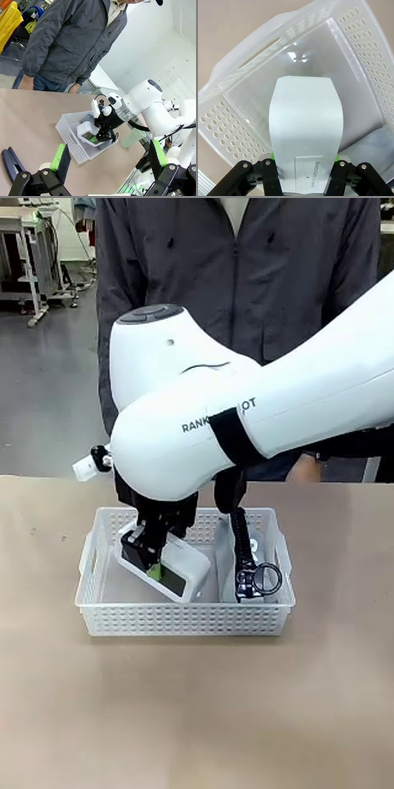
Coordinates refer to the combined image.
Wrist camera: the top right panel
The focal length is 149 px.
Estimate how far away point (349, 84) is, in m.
0.19
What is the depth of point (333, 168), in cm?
11.2
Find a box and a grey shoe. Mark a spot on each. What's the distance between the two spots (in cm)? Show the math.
Box: at (306, 122), depth ~ 9.2 cm
Grey shoe: at (385, 151), depth ~ 18.1 cm
Gap across the image ~ 14.1 cm
Depth gap = 18.1 - 9.2 = 8.9 cm
Total distance = sqrt(gap across the image**2 + depth gap**2) = sqrt(14.1**2 + 8.9**2) = 16.7 cm
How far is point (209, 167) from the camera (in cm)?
28.5
